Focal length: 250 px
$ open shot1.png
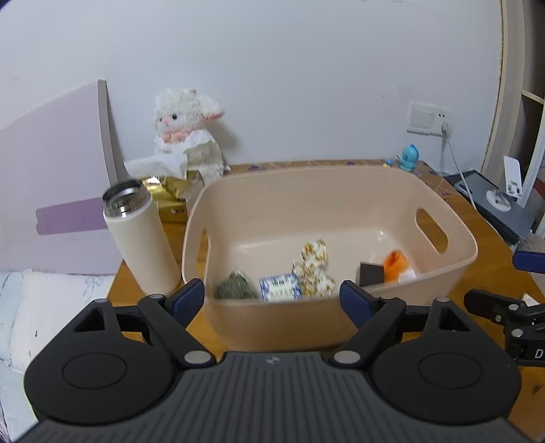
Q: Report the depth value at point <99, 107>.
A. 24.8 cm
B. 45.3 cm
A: B.
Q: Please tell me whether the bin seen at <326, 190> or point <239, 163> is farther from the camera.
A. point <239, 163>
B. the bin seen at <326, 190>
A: A.
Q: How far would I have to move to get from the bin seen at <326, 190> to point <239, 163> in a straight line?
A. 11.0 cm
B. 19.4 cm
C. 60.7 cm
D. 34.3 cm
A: D.
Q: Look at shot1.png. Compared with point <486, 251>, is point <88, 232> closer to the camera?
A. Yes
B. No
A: B.
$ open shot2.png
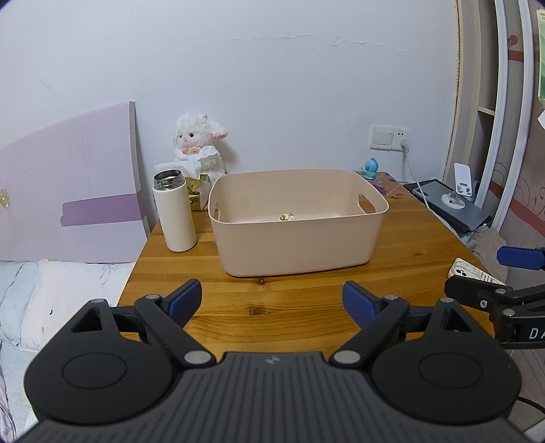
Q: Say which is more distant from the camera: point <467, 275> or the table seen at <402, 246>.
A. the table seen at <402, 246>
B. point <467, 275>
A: A.
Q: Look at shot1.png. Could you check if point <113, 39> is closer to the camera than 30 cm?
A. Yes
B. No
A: B.
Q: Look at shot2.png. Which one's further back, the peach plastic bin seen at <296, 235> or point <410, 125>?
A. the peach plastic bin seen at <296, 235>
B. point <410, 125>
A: B.
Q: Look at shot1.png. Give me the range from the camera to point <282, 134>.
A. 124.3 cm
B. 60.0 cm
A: B.
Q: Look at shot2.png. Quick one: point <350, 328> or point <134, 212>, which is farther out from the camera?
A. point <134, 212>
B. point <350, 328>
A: A.
